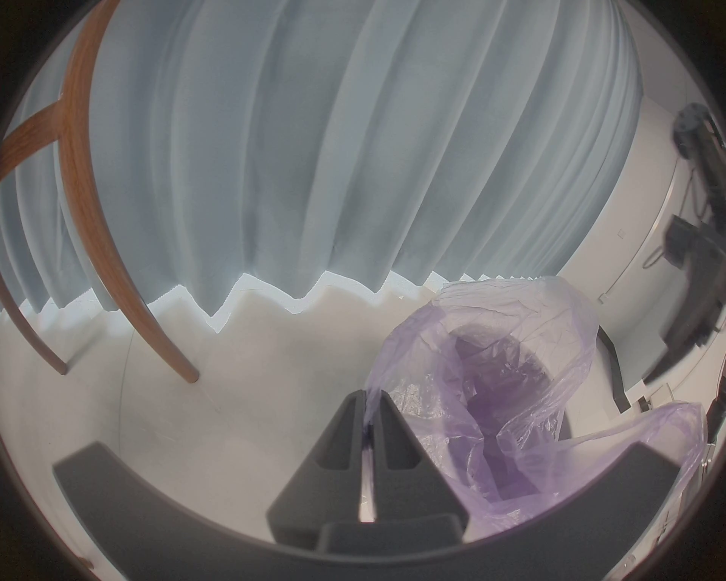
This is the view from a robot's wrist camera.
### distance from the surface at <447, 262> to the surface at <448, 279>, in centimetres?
approx. 6.9 centimetres

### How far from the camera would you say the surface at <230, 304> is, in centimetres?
approx. 38.8 centimetres

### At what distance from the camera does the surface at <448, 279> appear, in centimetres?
approx. 69.8 centimetres

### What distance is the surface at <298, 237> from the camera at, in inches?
approx. 13.5 inches

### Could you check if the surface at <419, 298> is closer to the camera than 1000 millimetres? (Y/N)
Y

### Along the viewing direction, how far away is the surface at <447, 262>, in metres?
approx. 0.665 metres

